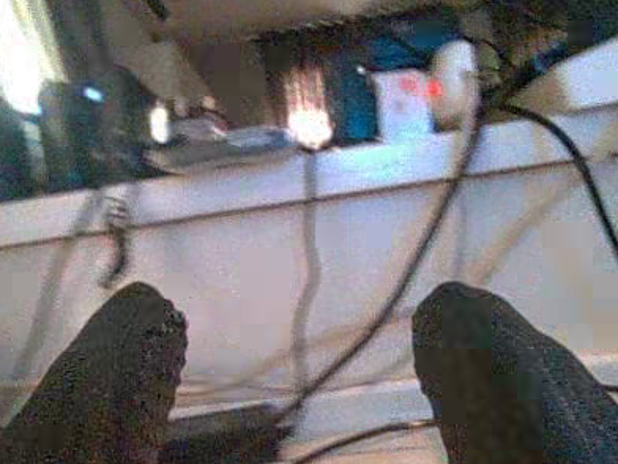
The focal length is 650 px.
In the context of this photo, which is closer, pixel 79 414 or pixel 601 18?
pixel 79 414

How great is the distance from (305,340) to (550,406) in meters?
0.471

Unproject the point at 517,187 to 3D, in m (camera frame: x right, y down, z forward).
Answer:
(0.165, -0.035, 0.527)

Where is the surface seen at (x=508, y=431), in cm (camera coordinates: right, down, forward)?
(2.3, 2.3, 7.3)

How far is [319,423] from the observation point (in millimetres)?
527

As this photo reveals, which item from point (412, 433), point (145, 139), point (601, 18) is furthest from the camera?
point (601, 18)

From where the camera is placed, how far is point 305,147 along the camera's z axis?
53.6 centimetres

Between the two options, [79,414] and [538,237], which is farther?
[538,237]

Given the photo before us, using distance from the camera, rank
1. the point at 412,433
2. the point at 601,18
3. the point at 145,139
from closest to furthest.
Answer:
the point at 412,433, the point at 145,139, the point at 601,18

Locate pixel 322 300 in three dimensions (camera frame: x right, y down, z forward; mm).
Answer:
(11, 58, 536)

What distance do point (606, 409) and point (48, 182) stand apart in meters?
0.593

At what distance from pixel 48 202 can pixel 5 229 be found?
4.7 centimetres

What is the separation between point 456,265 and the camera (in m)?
0.524

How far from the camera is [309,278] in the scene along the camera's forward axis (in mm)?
534

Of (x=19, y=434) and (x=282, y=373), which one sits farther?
(x=282, y=373)

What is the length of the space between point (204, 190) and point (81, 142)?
0.149 metres

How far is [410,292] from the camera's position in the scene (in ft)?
1.728

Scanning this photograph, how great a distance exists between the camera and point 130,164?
553 millimetres

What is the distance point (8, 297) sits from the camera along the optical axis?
542 mm

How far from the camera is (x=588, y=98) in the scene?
19.61 inches

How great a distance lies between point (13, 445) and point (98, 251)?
49.5 cm

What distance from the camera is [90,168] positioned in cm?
58.5

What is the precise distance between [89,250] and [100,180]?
0.061 m
